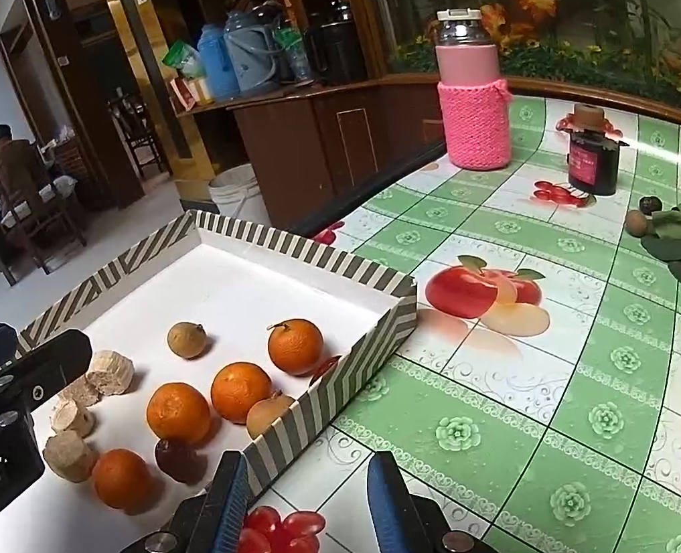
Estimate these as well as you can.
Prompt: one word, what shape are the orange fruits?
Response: round

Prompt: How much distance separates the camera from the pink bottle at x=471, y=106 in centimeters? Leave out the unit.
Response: 41

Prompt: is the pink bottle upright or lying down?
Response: upright

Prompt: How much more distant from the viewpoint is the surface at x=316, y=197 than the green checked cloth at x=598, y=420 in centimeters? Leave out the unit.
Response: 145

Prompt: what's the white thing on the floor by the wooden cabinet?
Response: a bucket

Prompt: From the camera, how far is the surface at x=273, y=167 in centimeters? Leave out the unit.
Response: 166

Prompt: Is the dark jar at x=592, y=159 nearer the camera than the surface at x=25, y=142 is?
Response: yes

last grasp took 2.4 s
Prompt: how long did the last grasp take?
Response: 2.4 s

